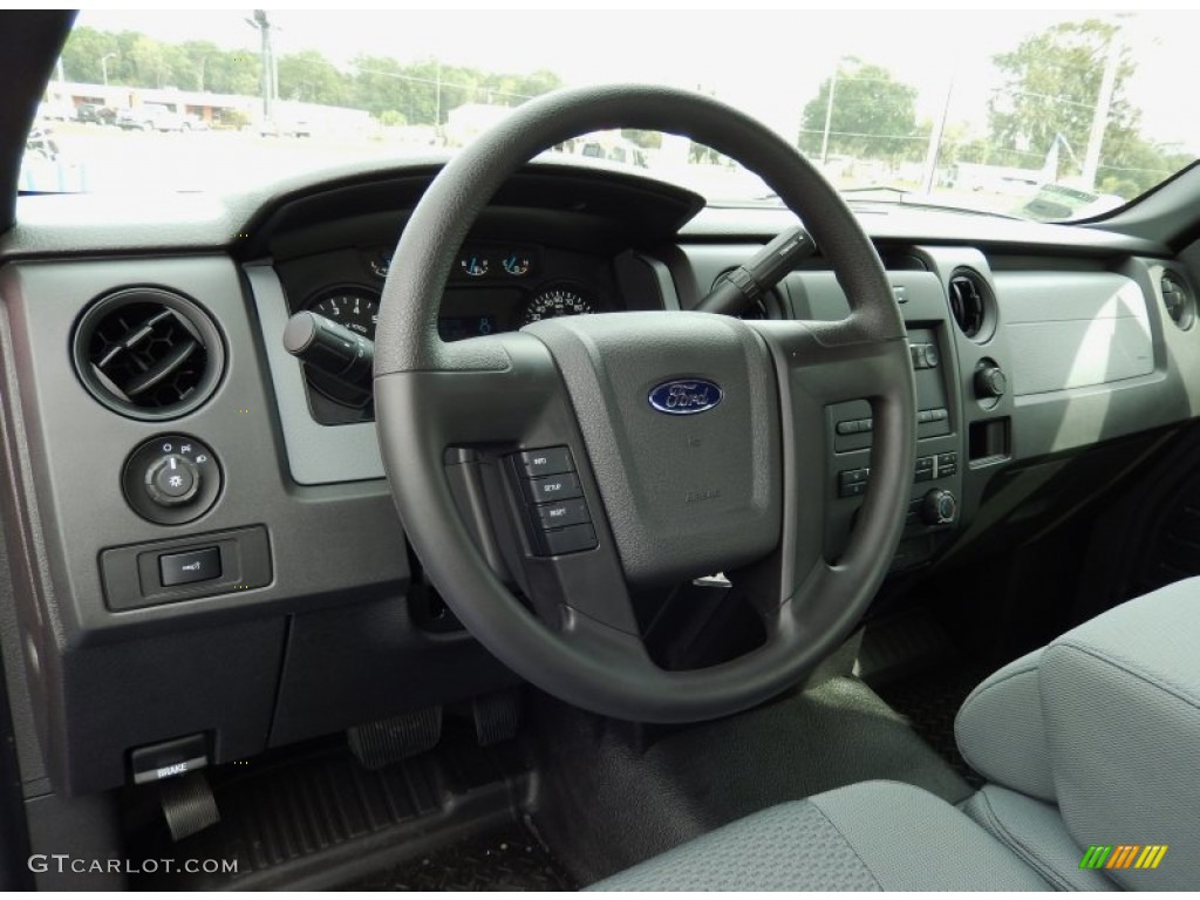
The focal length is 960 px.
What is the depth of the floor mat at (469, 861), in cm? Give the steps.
Opposite edges: (339, 888), (572, 886)
Real span: about 37.3 cm
Apparent span = sqrt((572 - 339)^2 + (888 - 886)^2) = 233 px
Distance from the camera = focal length * real span / apparent span = 960 * 37.3 / 233 = 153.7 cm
